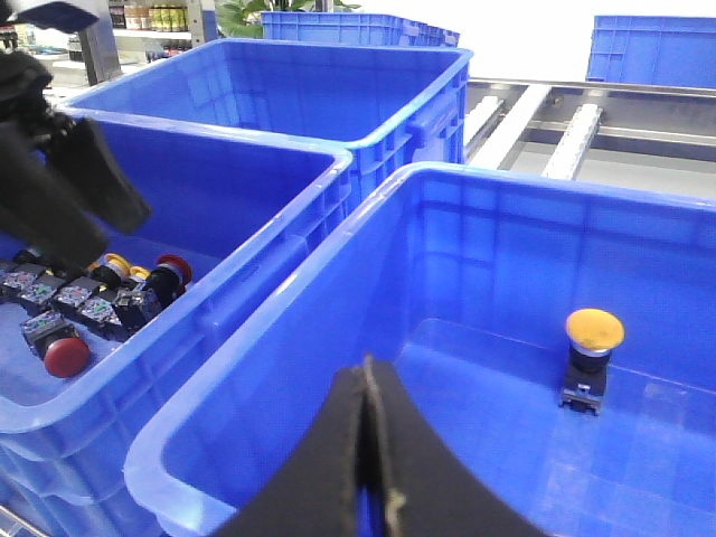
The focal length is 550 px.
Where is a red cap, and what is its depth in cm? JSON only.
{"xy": [68, 355], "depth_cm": 50.0}
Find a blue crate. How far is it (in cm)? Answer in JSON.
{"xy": [459, 271], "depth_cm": 48.1}
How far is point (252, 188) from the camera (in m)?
0.543
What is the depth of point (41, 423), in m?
0.257
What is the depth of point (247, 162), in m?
0.527
